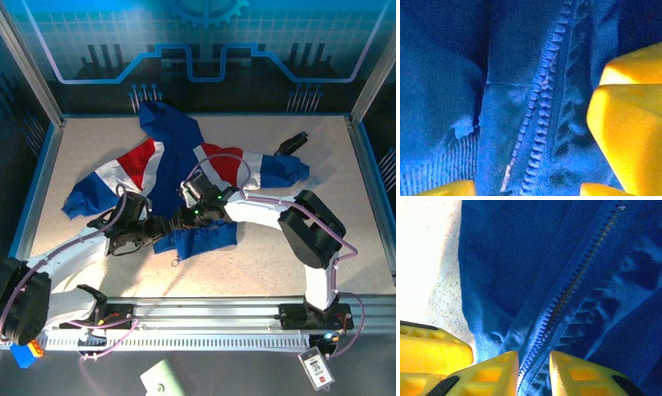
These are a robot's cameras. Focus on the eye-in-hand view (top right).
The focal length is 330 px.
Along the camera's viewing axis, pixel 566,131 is 13.8cm out.
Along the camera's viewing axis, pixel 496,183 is 14.0cm out.
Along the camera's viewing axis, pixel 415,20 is 10.7cm out.
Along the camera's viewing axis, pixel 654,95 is 9.7cm out.
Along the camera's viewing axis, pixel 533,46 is 12.1cm out.
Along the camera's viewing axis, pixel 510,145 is 13.6cm out.
